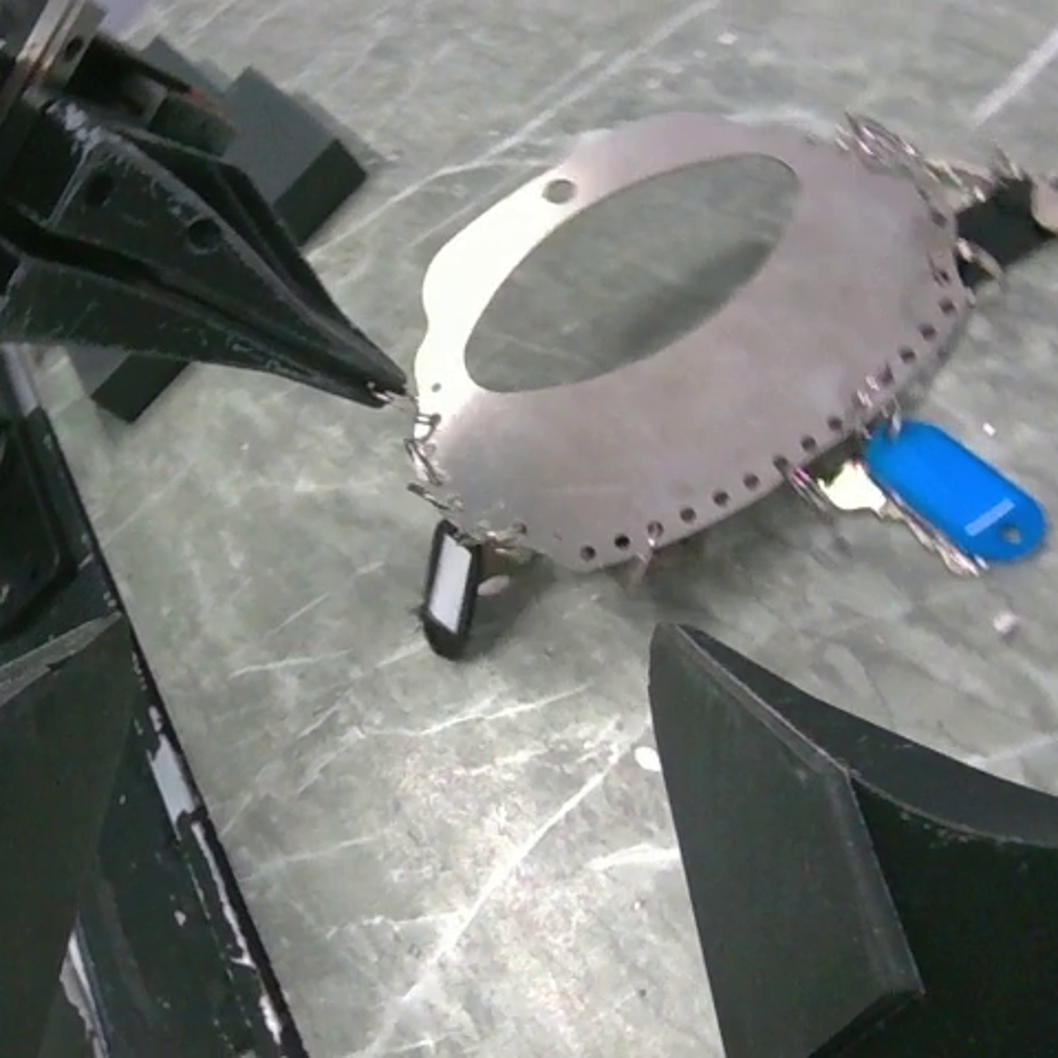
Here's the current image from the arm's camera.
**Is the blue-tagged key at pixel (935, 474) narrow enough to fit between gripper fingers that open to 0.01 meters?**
no

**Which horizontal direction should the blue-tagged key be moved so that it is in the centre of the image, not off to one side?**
left

